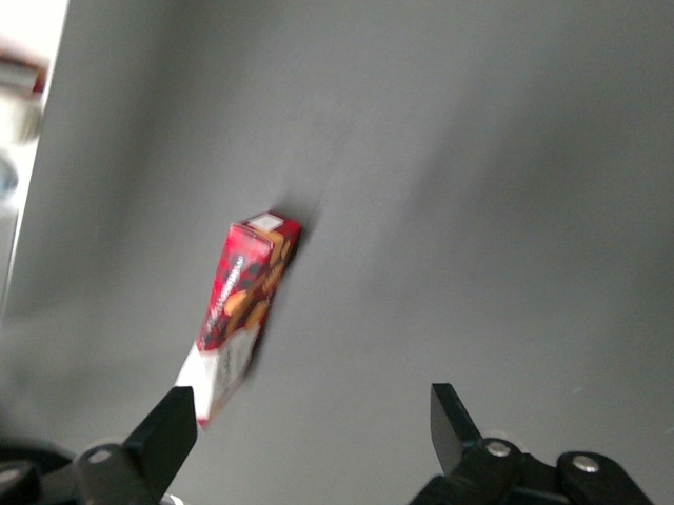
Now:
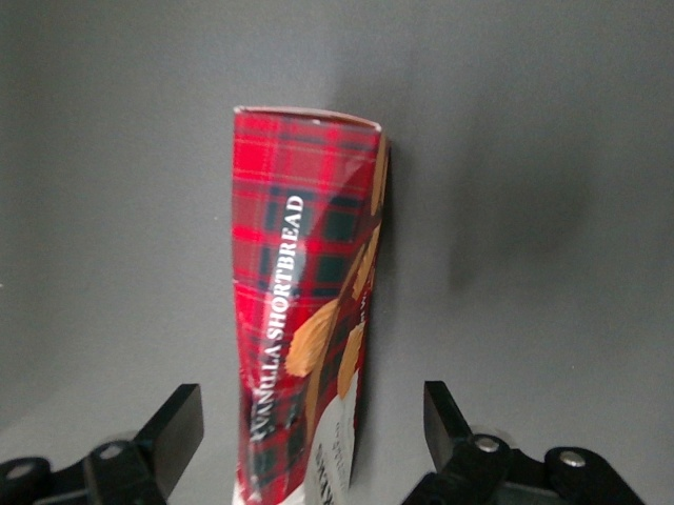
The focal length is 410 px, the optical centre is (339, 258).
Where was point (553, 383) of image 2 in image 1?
[350, 354]
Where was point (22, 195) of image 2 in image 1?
[120, 191]
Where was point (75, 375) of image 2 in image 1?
[118, 286]
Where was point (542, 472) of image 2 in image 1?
on the gripper
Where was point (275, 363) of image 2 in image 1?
[220, 305]
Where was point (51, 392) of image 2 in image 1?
[102, 291]
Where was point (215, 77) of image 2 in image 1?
[231, 170]
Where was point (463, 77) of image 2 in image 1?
[340, 206]
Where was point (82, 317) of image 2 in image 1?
[132, 258]
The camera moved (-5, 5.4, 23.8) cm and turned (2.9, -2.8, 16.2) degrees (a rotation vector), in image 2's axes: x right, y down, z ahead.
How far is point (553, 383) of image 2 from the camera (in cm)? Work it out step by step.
Same point in image 1: (350, 354)
Lens distortion: small
With the camera's turn undone = (350, 354) rotated by (-2.9, 2.8, -16.2) degrees = (400, 366)
Parallax in x = 400 - 553 = -153 px
Pixels from centre = 400 - 339 = 61 px
Depth = (focal length * move right - pixels from centre * move ahead) / parallax = (410 * (-5) - 61 * 23.8) / (-153) = (-2050 - 1451.8) / (-153) = -3501.8 / (-153) = 22.9 cm
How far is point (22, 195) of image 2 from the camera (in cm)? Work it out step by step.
Same point in image 1: (120, 191)
Lens distortion: small
With the camera's turn undone = (120, 191) rotated by (-2.9, 2.8, -16.2) degrees = (139, 272)
Parallax in x = 139 - 22 = 117 px
Pixels from centre = 139 - 339 = -200 px
Depth = (focal length * move right - pixels from centre * move ahead) / parallax = (410 * (-5) - (-200) * 23.8) / 117 = (-2050 - (-4760)) / 117 = 2710 / 117 = 23.2 cm
